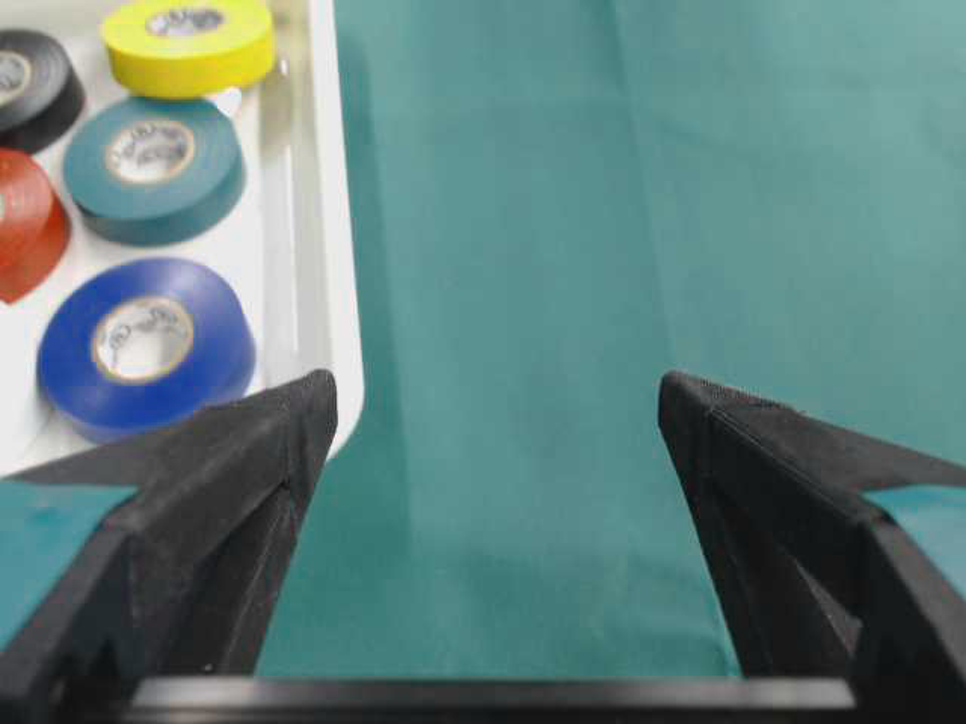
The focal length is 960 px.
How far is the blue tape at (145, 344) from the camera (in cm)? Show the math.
True span ≈ 7.5 cm
Edges: (40, 384), (240, 308)
Apparent span = √((240 - 40)² + (384 - 308)²) = 214 px
Depth = focal length × true span / apparent span = 960 × 7.5 / 214 = 33.6 cm
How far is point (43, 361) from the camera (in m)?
0.347
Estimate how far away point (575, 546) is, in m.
0.324
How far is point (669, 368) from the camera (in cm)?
36.0
